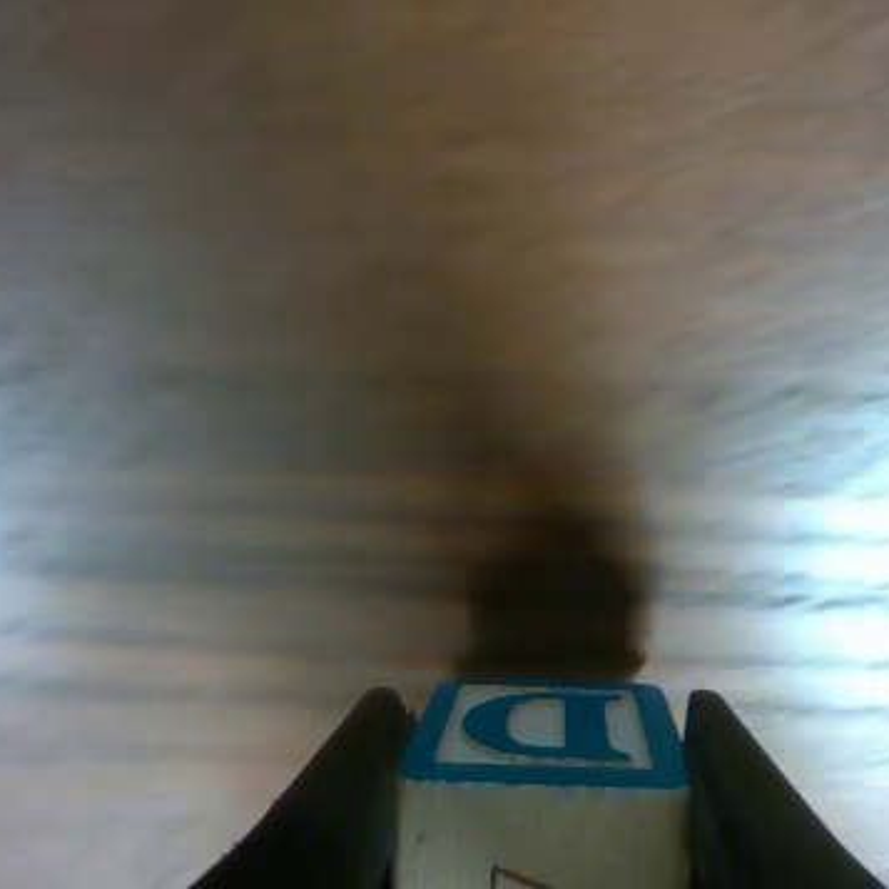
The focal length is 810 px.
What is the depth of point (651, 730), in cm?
8.5
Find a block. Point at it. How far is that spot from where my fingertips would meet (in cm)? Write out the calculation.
Where the fingertips would meet: at (536, 735), depth ≈ 9.5 cm
Block: at (541, 803), depth ≈ 7.4 cm
Forward = object depth - fingertip depth = 7.4 - 9.5 = -2.1 cm
Right of the fingertips ≈ 0.0 cm
Down from the fingertips ≈ -0.1 cm
Straight-line distance = √(forward² + right² + down²) = √((-2.1)² + 0.0² + (-0.1)²) = 2.1 cm
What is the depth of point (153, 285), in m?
0.080
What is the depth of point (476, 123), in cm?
7.2
